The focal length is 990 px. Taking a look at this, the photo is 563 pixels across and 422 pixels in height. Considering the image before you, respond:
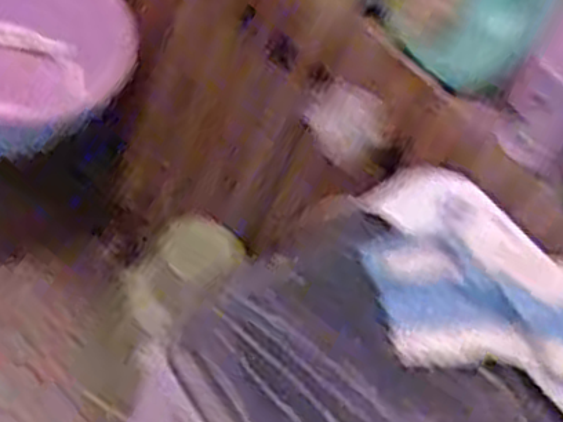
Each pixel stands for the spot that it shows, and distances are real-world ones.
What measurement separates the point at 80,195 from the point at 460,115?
2.032ft

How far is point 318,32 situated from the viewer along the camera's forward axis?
106.2cm

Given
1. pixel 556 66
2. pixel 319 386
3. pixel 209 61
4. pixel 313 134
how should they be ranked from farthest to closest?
pixel 209 61 → pixel 313 134 → pixel 556 66 → pixel 319 386

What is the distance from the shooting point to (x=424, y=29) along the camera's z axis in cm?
100.0

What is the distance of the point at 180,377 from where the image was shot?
2.556 feet

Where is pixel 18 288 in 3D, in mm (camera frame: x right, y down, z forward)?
(-381, 113, 1429)

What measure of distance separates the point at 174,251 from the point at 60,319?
0.251 metres

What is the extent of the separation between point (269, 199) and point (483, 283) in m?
0.366

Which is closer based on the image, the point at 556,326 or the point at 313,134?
the point at 556,326

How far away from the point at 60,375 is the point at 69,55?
0.459m

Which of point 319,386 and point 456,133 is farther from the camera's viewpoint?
point 456,133

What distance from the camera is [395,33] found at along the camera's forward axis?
1013 millimetres

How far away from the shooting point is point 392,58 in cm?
99.7

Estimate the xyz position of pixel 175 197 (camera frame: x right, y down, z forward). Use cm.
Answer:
(-13.8, -1.7, 128.9)

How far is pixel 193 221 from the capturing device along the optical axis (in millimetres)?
1259

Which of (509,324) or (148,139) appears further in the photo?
(148,139)

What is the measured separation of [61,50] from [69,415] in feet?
1.722

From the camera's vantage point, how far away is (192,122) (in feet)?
4.087

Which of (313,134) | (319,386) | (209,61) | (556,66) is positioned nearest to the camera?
(319,386)

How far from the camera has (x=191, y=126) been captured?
4.079ft

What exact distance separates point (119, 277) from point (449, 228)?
22.06 inches

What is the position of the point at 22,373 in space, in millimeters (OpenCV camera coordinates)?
(-377, 236, 1442)

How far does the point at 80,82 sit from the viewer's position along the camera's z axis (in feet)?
4.486
